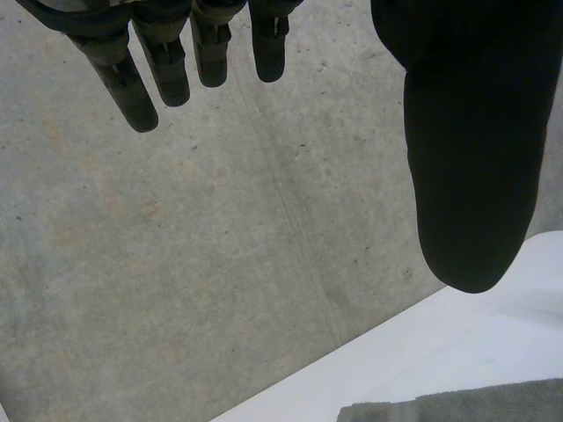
Range to point <56, 109>?
57.9 centimeters
quick q: point <150, 343> farther from cam than point <296, 18>?
no
I want to know how far point <281, 170> is from the camera.
70.2 centimeters
Which sits closer to the camera, point <356, 331> or point <84, 163>, in this frame?
point <84, 163>
What's the z-distance of point <310, 386> from the camera?
63.9 centimeters
